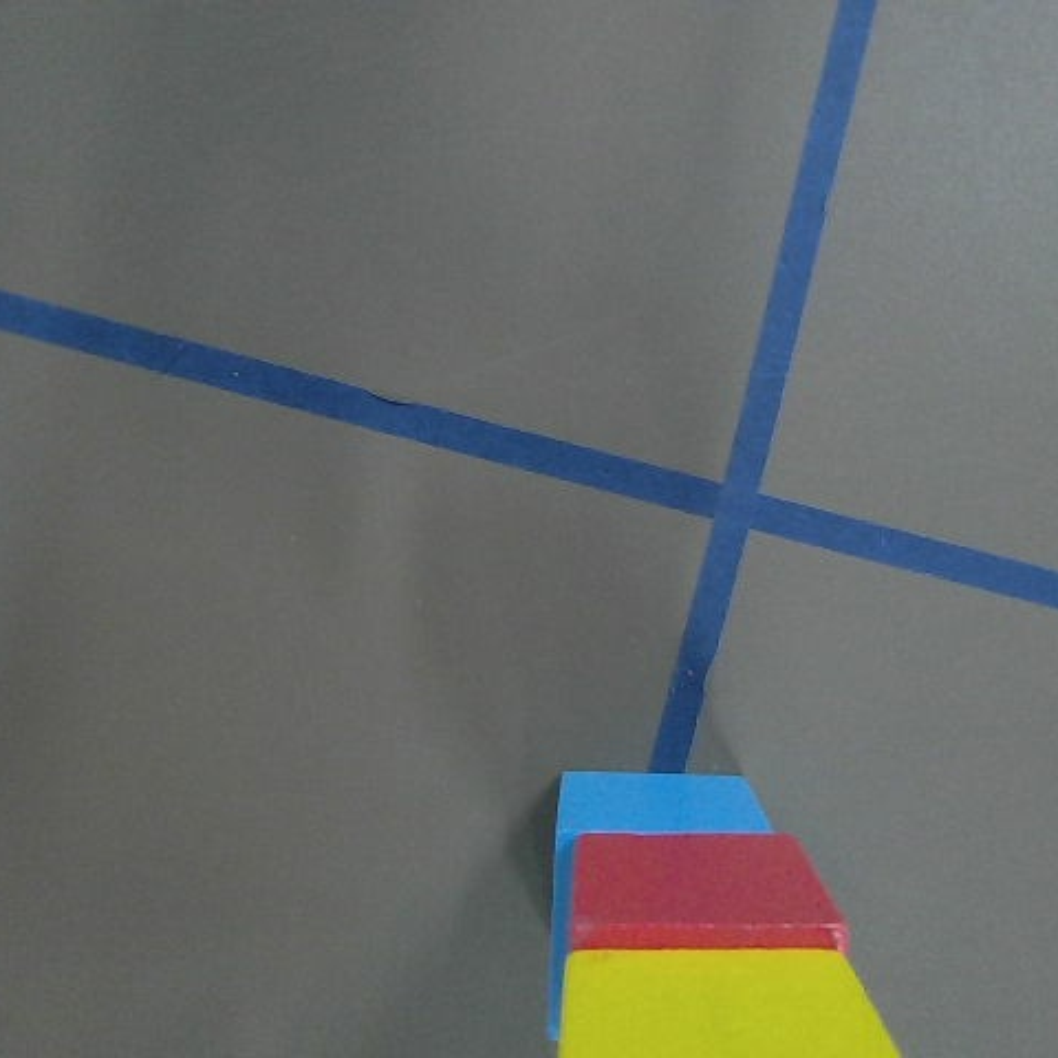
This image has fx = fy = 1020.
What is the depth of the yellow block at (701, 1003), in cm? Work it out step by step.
Physical span ≈ 4.8 cm
Edges: (565, 1003), (869, 1003)
Span in pixels = 869 − 565 = 304 px
Distance from the camera = focal length × physical span ÷ span in pixels = 1020 × 4.8 ÷ 304 = 16.1 cm
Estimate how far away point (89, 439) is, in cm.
26.7
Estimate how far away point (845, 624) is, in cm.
27.6
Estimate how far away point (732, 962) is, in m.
0.172
